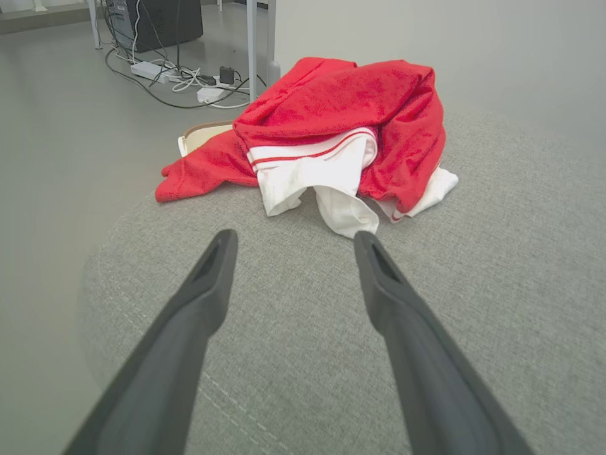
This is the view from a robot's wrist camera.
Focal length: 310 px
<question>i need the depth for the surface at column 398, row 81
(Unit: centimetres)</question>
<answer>24.3 centimetres.</answer>
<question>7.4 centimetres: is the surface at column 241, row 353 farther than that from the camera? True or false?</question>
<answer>True.</answer>
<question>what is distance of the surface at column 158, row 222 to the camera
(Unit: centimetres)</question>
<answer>23.3 centimetres.</answer>
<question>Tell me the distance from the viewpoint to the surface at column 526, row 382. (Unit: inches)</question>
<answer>5.9 inches.</answer>
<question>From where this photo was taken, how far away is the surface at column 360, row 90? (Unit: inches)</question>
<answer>10.1 inches.</answer>
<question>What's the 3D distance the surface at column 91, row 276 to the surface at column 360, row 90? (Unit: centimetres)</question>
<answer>24.7 centimetres.</answer>
